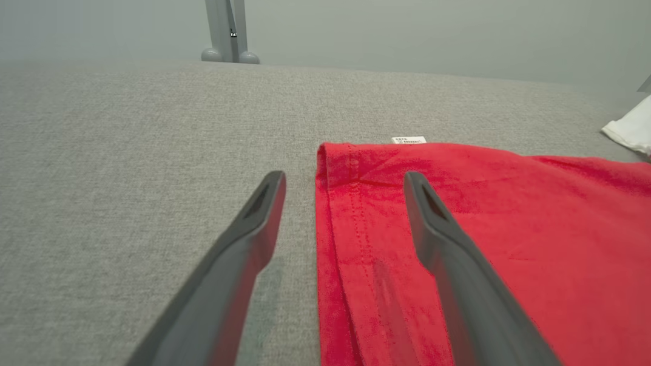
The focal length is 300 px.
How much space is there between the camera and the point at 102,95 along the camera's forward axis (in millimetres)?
219

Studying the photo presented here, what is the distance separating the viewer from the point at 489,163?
16.8 cm

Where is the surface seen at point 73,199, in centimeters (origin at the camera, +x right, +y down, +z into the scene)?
(-12.7, 0.9, 15.0)

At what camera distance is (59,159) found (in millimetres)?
168

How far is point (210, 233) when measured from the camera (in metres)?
0.14

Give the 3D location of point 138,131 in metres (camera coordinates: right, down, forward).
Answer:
(-0.120, -0.033, 0.190)

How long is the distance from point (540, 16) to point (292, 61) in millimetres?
489

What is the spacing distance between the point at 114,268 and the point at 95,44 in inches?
22.41

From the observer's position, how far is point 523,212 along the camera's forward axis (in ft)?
0.53

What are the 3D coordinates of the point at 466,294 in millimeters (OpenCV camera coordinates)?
(31, 25, 65)

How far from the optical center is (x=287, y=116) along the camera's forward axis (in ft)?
0.71

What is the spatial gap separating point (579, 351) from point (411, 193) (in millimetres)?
102

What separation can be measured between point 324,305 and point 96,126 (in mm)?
185

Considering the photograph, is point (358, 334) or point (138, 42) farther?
point (138, 42)

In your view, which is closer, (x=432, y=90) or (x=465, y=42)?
(x=432, y=90)

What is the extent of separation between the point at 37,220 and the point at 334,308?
146 mm

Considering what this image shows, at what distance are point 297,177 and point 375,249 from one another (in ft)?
0.20

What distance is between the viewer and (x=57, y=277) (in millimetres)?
123

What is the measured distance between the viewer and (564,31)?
1.799 ft

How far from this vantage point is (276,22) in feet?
1.72

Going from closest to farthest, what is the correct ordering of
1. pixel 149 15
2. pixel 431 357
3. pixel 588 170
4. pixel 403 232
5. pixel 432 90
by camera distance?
pixel 431 357 < pixel 403 232 < pixel 588 170 < pixel 432 90 < pixel 149 15

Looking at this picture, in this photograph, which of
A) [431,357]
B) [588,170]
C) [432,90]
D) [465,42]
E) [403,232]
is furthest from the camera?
[465,42]

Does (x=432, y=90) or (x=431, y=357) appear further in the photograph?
(x=432, y=90)
